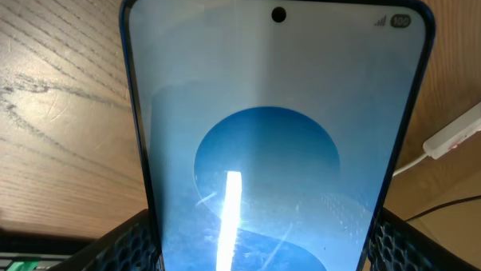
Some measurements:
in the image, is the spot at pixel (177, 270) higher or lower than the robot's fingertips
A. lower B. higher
A
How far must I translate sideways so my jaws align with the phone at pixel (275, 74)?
0.6 cm to the right
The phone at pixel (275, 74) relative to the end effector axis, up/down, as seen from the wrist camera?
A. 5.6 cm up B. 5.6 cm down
A
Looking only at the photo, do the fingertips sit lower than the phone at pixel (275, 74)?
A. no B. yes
B
